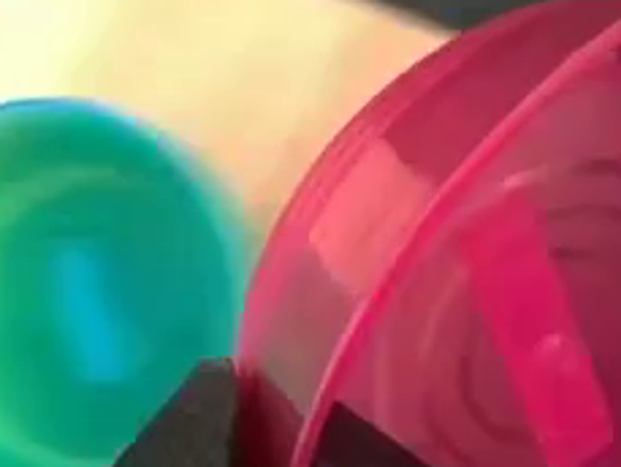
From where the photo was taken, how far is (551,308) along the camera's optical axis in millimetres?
122

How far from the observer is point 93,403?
271 mm

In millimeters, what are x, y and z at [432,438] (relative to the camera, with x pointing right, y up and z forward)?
(16, -28, 122)

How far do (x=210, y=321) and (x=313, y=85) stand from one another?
0.271 ft

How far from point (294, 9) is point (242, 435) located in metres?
0.222

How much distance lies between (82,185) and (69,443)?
81 mm

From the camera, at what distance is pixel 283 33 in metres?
0.289

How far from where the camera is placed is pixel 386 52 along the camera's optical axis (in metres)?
0.286

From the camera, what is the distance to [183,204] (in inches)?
9.96

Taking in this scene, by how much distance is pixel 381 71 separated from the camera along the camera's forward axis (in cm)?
28.5

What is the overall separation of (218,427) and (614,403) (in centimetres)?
6.6

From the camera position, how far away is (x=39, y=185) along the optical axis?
0.256 metres

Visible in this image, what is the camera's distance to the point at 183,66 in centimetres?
29.0

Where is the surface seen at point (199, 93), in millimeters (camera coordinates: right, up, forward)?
(-37, 46, 289)

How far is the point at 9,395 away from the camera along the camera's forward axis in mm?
266

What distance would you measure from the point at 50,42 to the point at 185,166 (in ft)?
0.309

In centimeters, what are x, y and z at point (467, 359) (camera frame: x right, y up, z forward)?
(2.0, -1.7, 12.1)

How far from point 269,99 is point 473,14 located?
0.292 feet
